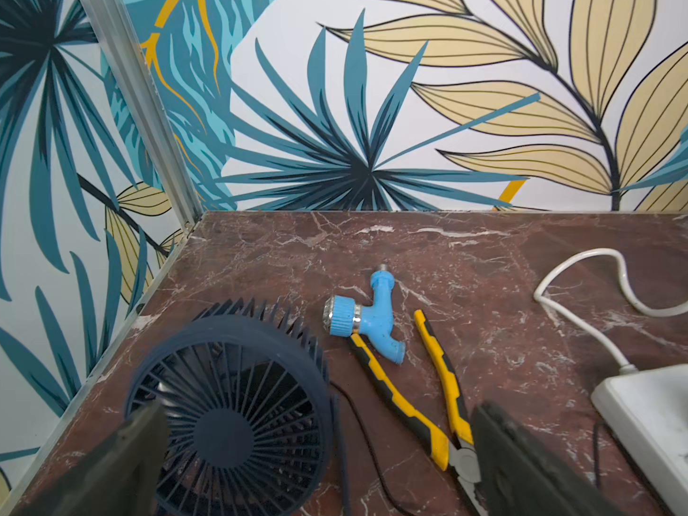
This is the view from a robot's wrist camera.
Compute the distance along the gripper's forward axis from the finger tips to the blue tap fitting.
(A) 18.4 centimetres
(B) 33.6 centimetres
(A)
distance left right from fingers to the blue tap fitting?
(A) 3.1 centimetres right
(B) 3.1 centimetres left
(A)
